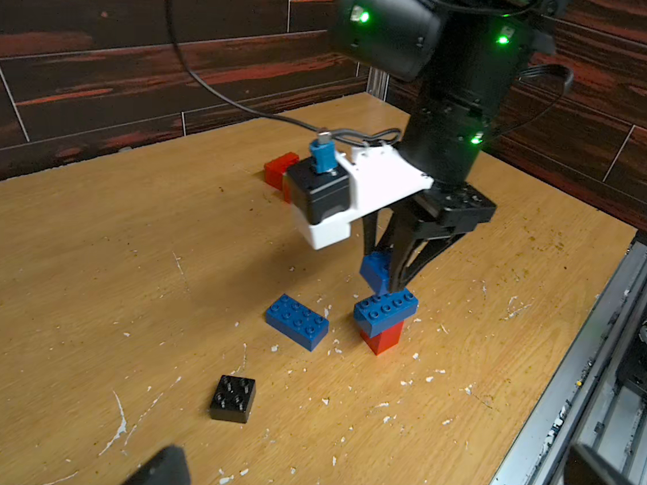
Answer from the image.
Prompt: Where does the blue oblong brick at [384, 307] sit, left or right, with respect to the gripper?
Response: Right

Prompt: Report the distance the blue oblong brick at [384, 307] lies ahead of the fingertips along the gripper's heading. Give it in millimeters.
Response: 258 mm

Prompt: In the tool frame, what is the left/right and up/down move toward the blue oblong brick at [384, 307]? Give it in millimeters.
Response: Right: 19 mm; down: 143 mm

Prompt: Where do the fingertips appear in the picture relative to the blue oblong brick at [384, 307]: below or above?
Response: Below

